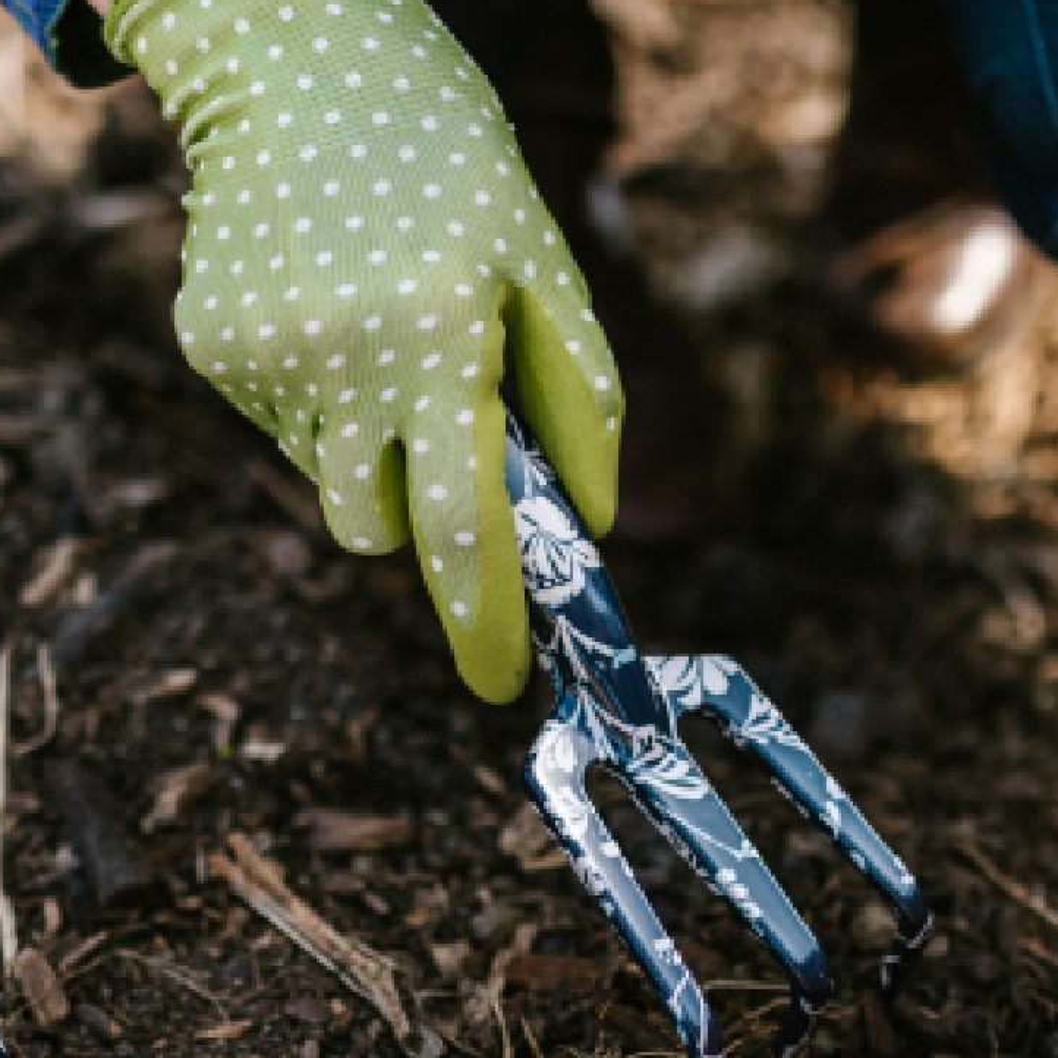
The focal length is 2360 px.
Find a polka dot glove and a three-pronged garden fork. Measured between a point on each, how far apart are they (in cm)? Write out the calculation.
Polka dot glove: at (370, 255), depth ≈ 54.7 cm
Three-pronged garden fork: at (671, 783), depth ≈ 57.2 cm
Gap across the image ≈ 14.2 cm
Depth gap = 57.2 − 54.7 = 2.5 cm
Straight-line distance = √(gap across the image² + depth gap²) = √(14.2² + 2.5²) = 14.4 cm
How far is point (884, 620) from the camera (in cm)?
82.0
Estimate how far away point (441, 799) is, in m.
0.686
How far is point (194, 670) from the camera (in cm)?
69.3
